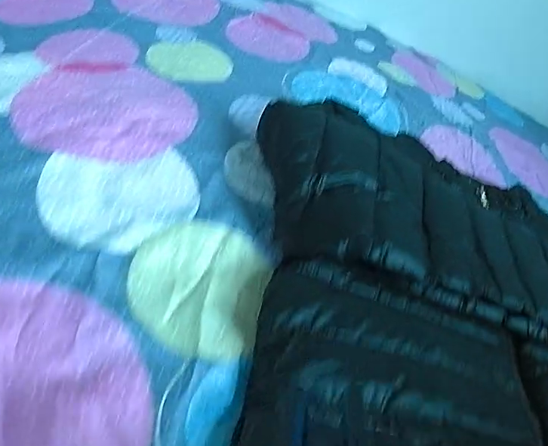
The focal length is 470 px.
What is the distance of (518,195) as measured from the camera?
1.590ft

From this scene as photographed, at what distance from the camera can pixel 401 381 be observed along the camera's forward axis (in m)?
0.239

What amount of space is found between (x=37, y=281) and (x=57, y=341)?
0.137 feet

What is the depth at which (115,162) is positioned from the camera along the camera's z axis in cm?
33.9

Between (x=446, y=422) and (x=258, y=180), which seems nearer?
(x=446, y=422)

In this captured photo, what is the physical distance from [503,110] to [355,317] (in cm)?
67.6

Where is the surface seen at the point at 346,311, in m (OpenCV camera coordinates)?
(0.043, 0.051, 0.268)

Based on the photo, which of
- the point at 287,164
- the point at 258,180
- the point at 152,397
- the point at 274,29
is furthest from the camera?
the point at 274,29

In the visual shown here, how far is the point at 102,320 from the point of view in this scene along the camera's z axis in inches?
9.52

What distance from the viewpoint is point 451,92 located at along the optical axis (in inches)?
28.22

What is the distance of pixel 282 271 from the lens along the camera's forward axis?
0.945ft

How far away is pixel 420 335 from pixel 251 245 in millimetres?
131

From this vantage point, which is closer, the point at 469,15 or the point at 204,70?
the point at 204,70

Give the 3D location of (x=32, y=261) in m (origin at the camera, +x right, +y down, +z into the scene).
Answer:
(-0.146, 0.018, 0.252)

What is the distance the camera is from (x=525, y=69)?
77.7cm

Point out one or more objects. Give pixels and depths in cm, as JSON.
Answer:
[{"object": "polka-dot bed", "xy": [26, 222], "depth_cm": 27.1}, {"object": "black quilted puffer jacket", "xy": [441, 283], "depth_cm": 31.0}]

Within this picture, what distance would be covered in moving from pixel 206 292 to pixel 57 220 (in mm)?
110

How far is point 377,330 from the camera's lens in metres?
0.264
